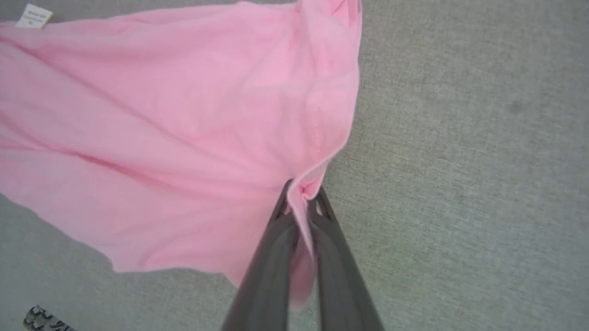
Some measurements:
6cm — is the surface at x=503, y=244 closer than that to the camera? No.
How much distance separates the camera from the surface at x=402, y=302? 12.0cm.
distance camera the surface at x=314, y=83 12.1cm.
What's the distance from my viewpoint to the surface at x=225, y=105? 13.4cm.
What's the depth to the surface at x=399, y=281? 12.1cm.
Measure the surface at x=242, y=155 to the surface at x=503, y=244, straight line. 14.6cm.
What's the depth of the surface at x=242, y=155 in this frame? 13.3cm.
